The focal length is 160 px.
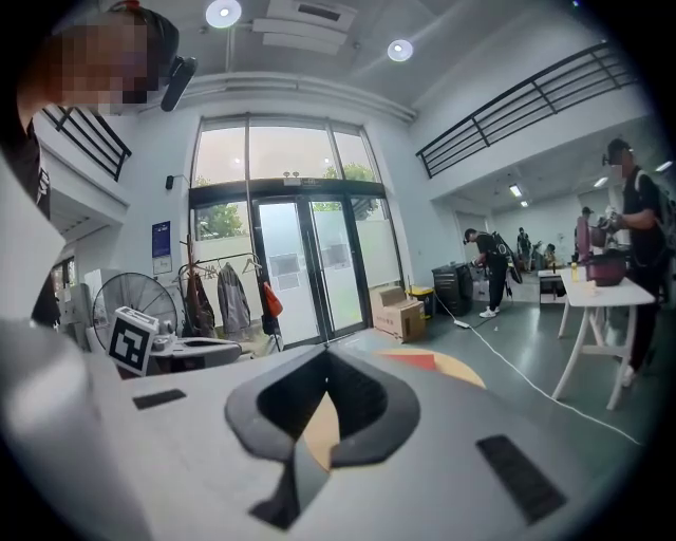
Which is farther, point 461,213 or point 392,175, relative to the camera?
point 461,213

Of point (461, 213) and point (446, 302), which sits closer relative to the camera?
point (446, 302)

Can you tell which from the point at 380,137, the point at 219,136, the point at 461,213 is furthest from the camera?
the point at 461,213

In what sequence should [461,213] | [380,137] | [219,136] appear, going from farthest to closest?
1. [461,213]
2. [380,137]
3. [219,136]

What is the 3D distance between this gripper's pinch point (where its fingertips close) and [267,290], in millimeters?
1842

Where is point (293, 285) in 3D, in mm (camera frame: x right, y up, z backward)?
(-549, -243, -2299)

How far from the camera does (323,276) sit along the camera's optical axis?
8.046 ft

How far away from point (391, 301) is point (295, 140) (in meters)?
3.30

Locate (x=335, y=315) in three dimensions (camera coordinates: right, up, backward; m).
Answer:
(0.078, -0.740, -2.498)

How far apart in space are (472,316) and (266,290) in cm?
305.8

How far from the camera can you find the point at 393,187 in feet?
9.02

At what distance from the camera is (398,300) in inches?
93.18

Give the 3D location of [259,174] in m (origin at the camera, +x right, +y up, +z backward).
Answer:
(-1.131, 1.505, -2.201)

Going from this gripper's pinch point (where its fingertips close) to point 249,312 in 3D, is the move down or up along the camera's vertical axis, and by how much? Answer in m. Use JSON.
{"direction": "down", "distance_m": 0.491}

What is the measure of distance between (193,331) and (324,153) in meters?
3.38

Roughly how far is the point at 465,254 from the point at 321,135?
14.569ft

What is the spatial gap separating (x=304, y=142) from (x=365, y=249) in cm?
234.0

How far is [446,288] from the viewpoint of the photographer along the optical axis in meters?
2.34

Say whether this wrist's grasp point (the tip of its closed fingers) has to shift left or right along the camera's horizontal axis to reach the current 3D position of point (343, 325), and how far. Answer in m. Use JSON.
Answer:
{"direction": "right", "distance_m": 0.226}

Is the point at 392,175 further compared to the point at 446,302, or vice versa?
the point at 392,175

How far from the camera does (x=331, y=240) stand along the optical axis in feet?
8.34

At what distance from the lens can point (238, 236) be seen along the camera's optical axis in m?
2.07

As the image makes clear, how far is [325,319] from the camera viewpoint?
7.935ft

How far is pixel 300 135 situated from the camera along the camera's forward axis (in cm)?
248.8

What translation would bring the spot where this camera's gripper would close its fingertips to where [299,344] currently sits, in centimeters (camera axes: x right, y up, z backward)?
(-46.3, -109.5, -215.6)

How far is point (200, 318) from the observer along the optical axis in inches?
44.91

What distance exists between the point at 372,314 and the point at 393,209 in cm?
202.1
